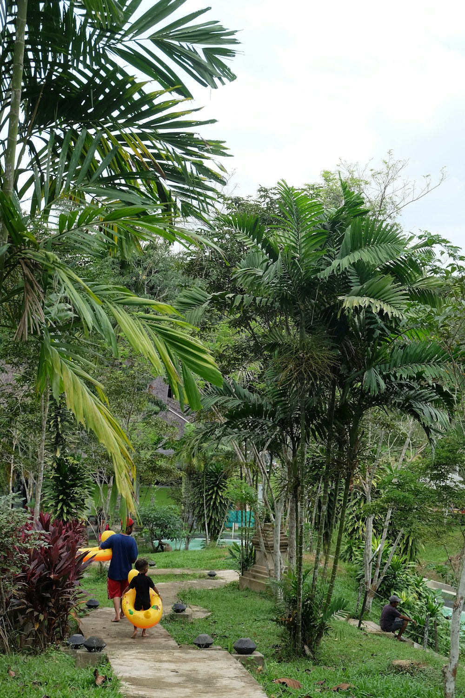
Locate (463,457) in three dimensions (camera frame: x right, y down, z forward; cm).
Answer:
(257, 121, 705)

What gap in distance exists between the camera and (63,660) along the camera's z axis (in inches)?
237

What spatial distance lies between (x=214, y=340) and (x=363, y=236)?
7.97 m

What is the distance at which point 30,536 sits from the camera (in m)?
6.42

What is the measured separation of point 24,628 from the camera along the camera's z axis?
253 inches

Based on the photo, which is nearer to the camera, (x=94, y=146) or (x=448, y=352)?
(x=94, y=146)

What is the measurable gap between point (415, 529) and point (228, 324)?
5042mm

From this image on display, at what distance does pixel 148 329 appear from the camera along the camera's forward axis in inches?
150

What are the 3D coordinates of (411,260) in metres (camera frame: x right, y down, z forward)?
(2.16, -1.06, 7.63)

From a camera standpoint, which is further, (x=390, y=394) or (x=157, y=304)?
(x=390, y=394)

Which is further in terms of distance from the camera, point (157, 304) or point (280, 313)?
point (280, 313)

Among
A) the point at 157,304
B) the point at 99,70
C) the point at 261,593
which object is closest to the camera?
the point at 157,304

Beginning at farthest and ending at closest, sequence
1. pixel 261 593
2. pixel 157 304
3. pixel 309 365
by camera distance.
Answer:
pixel 261 593 > pixel 309 365 > pixel 157 304

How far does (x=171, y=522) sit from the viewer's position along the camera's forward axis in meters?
20.3

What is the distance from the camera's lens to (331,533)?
7.72 meters

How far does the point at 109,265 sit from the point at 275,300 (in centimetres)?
1244

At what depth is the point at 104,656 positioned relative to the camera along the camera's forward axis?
609 cm

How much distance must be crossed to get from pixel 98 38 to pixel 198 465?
14.7m

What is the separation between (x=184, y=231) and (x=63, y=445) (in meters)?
9.64

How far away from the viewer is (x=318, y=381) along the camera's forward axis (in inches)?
305

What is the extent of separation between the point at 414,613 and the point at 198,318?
841cm

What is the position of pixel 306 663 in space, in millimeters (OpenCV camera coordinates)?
(831, 3521, 7102)

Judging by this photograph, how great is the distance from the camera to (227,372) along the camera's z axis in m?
11.7
